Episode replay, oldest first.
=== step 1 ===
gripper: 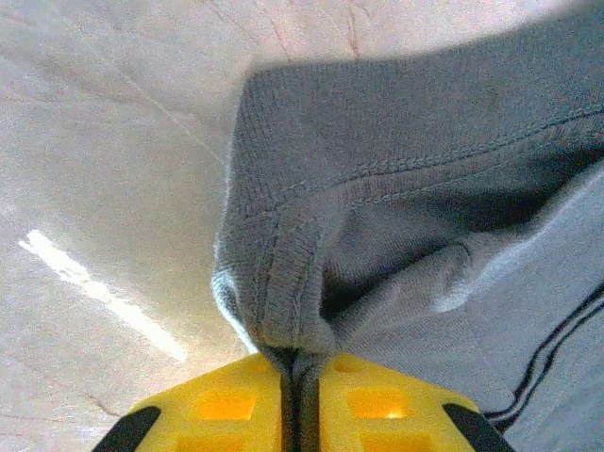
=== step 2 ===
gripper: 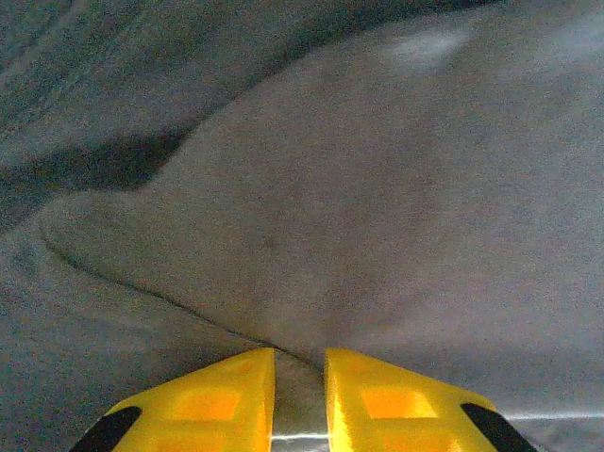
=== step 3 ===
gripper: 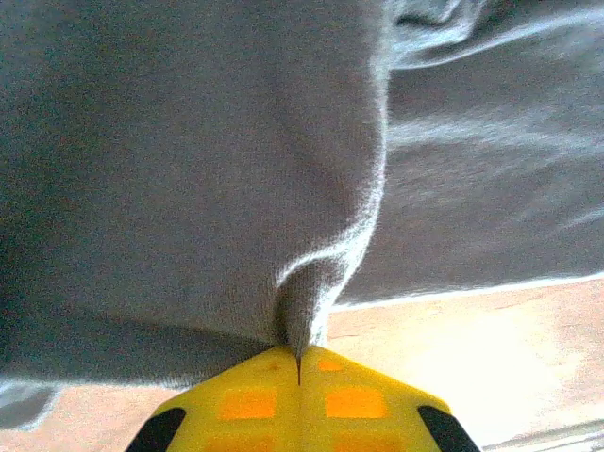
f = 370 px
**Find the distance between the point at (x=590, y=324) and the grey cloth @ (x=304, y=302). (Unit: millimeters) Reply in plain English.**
I'd say 192 mm.

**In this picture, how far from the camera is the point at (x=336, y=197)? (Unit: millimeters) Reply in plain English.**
Around 96 mm.

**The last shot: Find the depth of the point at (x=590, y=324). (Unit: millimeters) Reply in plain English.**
Looks like 200 mm.

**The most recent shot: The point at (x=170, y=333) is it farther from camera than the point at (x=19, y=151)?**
yes

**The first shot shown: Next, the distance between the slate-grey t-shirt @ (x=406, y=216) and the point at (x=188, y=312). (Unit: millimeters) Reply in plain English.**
That's roughly 59 mm.

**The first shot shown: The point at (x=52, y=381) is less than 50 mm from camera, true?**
no

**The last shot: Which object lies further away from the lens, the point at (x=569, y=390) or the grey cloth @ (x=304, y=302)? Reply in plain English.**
I'd go with the point at (x=569, y=390).

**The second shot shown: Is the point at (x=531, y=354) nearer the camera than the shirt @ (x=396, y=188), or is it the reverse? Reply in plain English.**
The shirt @ (x=396, y=188) sits closer.

